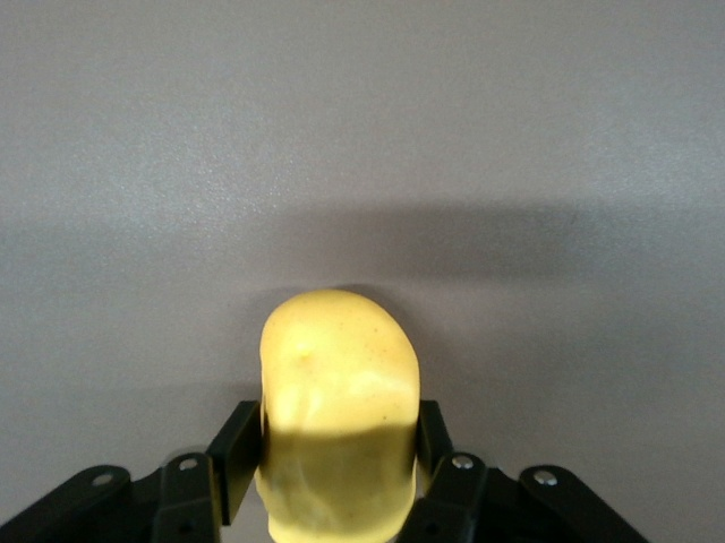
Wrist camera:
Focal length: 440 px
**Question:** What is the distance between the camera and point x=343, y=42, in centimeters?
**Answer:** The distance from the camera to point x=343, y=42 is 15.6 centimeters.

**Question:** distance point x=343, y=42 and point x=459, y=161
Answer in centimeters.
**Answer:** The straight-line distance between point x=343, y=42 and point x=459, y=161 is 5.9 centimeters.

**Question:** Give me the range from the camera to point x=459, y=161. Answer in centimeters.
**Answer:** The distance from the camera to point x=459, y=161 is 16.1 centimeters.

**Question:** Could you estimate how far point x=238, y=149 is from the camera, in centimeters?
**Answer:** The distance from the camera to point x=238, y=149 is 16.1 centimeters.

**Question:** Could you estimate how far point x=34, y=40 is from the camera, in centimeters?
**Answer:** The range from the camera to point x=34, y=40 is 15.6 centimeters.

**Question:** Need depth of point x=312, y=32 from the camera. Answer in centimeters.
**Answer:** Point x=312, y=32 has a depth from the camera of 15.6 centimeters.

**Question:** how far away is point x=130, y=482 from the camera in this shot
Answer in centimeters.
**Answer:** The scene depth at point x=130, y=482 is 11.0 centimeters.

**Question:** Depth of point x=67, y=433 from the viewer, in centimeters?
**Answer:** The camera sees point x=67, y=433 at a depth of 17.4 centimeters.

